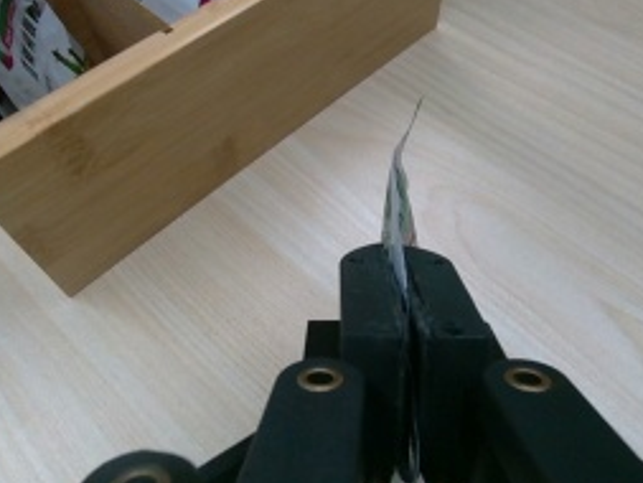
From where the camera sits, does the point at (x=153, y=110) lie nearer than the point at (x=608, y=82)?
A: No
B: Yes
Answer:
B: Yes
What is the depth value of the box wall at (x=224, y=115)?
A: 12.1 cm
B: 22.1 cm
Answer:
B: 22.1 cm
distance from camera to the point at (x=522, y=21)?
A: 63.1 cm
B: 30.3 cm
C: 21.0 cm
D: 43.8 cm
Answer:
B: 30.3 cm
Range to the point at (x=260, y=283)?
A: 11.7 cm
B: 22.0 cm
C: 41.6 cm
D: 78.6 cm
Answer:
B: 22.0 cm
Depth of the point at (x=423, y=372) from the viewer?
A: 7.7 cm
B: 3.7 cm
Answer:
A: 7.7 cm
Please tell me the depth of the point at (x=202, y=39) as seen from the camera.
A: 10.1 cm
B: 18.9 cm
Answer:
B: 18.9 cm
